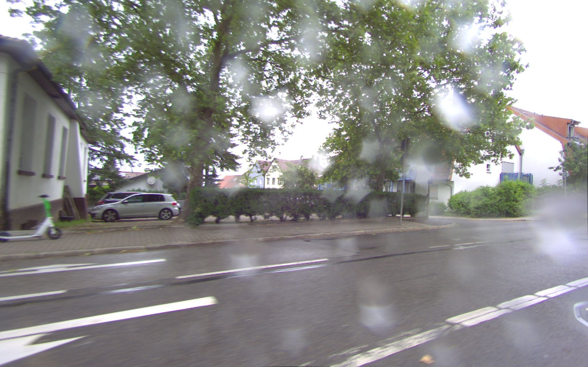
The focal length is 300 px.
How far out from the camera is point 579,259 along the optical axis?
6364mm

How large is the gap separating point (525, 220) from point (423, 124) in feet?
25.4

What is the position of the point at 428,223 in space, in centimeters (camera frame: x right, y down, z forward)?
(562, 156, 1284)

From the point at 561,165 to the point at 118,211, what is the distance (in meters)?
34.6

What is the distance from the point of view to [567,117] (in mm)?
31447

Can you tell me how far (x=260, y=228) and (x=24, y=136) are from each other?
29.1 ft

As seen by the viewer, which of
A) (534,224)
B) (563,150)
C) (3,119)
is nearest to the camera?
(3,119)

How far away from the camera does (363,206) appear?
46.4 feet

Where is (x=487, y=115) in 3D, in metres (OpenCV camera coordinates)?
(9.42, -3.31, 14.84)

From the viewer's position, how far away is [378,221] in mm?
12692

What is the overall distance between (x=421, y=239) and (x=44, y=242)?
32.9ft

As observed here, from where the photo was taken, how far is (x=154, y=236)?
8.41 m

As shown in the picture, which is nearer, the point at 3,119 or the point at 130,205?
the point at 3,119

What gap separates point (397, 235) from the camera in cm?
990

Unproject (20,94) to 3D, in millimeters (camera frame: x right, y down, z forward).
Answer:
(-8545, -2716, 9340)

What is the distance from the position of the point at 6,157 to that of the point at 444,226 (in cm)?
1490

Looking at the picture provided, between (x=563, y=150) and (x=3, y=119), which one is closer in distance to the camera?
(x=3, y=119)

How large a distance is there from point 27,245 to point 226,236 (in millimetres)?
4557

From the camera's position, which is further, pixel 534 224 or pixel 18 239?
pixel 534 224

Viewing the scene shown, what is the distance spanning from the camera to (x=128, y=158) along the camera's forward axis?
3048 centimetres

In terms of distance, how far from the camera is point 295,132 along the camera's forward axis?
503 inches

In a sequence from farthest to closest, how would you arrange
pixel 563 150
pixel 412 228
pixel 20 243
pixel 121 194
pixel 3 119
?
pixel 563 150
pixel 121 194
pixel 412 228
pixel 3 119
pixel 20 243

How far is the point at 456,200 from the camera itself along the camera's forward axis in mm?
25675
